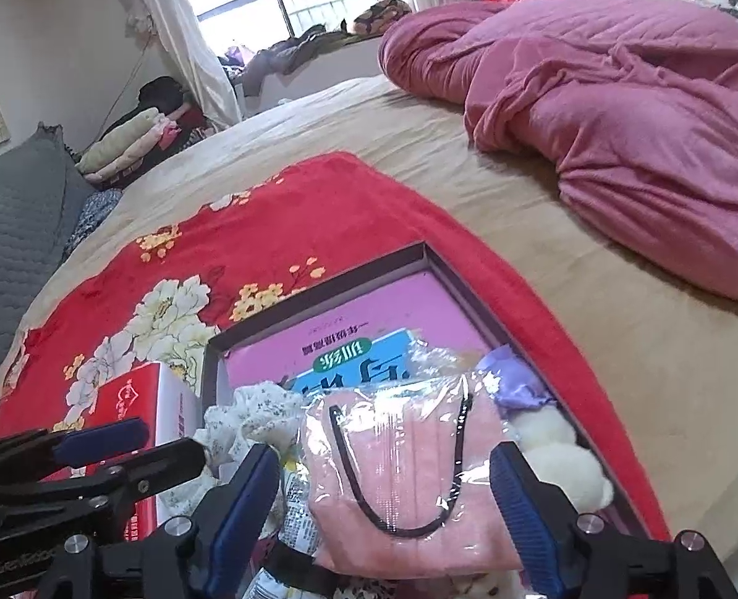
Q1. Which object, the point at (627, 273) or the point at (588, 488), has more distance to the camera?
A1. The point at (627, 273) is further.

Q2. Quick check: how far is the point at (549, 45) from the point at (703, 239)? Use centimeters.
A2. It's about 46.9 centimeters.

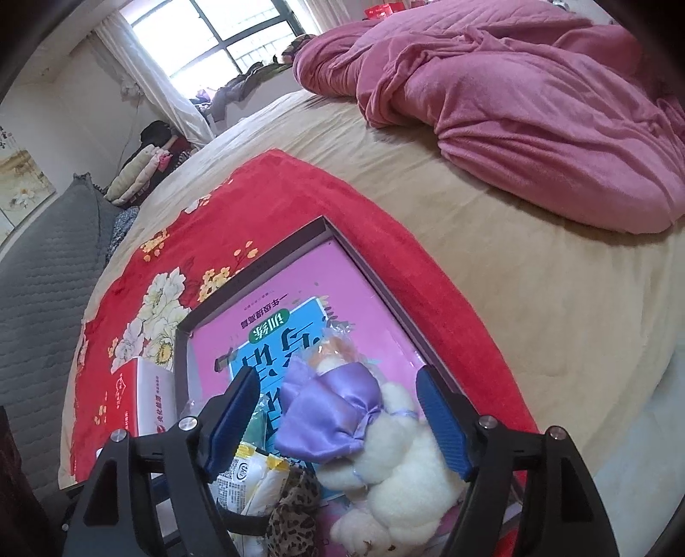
Q3. Which object, the point at (206, 128) or the point at (271, 420), has more distance to the camera?
A3. The point at (206, 128) is further.

Q4. Quick check: how far is the point at (115, 338) from the point at (516, 109)? Use centimeters.
A4. It's about 78.5 centimeters.

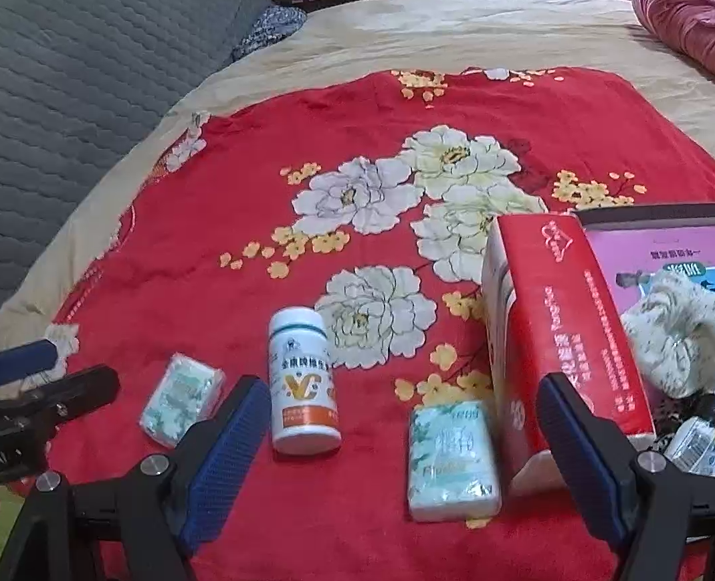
Q5. Which object, the point at (399, 112) or the point at (154, 315), has more distance to the camera?
A5. The point at (399, 112) is further.

Q6. Quick check: how far is the point at (165, 231) from the point at (154, 315)? Use centimeters.
A6. It's about 16.4 centimeters.

